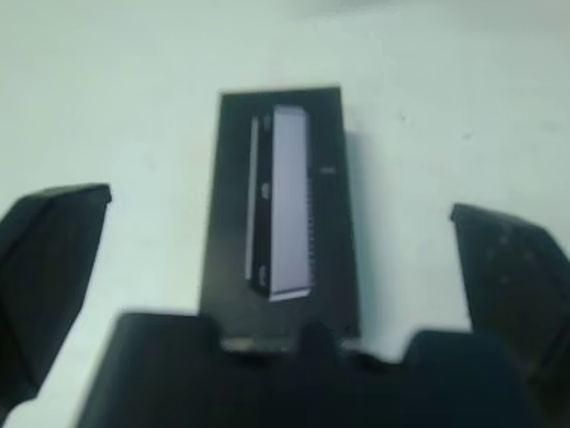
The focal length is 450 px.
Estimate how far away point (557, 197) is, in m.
0.183
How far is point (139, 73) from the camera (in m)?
0.253
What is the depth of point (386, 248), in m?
0.182
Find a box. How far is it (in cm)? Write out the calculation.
Location: (280, 209)
Opposite edges: (208, 224), (350, 216)
Apparent span = sqrt((350 - 208)^2 + (224 - 216)^2) = 142 px
Physical span ≈ 5.5 cm
Depth = focal length * physical span / apparent span = 450 * 5.5 / 142 = 17.4 cm
